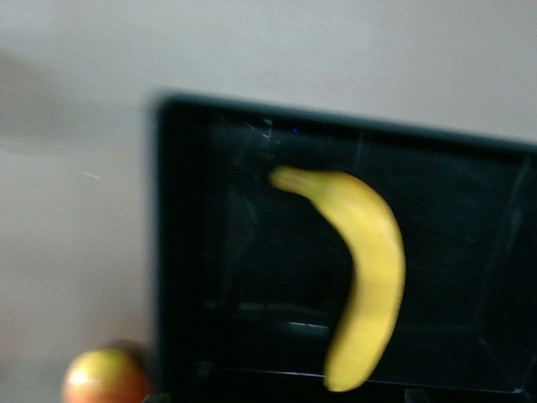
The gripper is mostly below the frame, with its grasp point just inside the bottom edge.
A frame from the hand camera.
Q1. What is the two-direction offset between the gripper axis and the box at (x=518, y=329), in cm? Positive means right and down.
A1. [+18.9, +2.4]

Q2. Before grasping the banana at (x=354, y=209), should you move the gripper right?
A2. Yes

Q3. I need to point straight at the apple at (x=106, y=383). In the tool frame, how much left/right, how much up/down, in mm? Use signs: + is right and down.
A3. [-152, +53]

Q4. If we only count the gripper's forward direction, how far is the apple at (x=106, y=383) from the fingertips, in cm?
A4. 13.7

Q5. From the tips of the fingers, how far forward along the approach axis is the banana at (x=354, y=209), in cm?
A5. 11.3

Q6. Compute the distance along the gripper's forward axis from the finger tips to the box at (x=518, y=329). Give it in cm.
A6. 18.2

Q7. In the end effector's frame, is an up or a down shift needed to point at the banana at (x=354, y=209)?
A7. up

